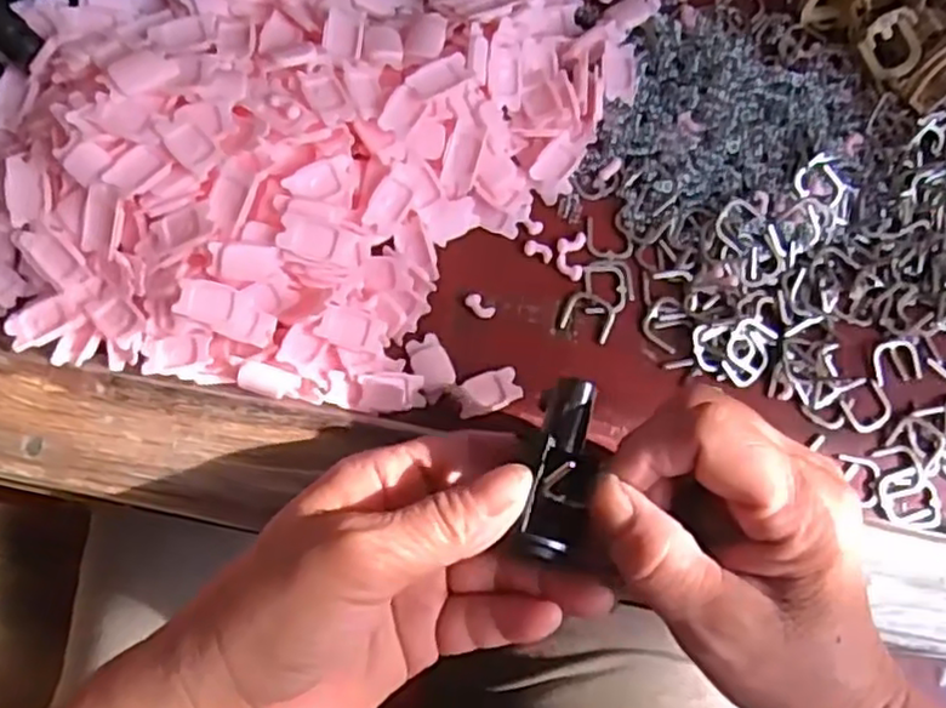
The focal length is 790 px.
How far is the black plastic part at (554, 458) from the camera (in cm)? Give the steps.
Edges: (579, 378), (546, 562)
Physical size ≈ 5.5 cm
Size in pixels = √((579 − 546)² + (562 − 378)²) = 187 px
Distance = focal length × physical size / size in pixels = 790 × 5.5 / 187 = 23.2 cm
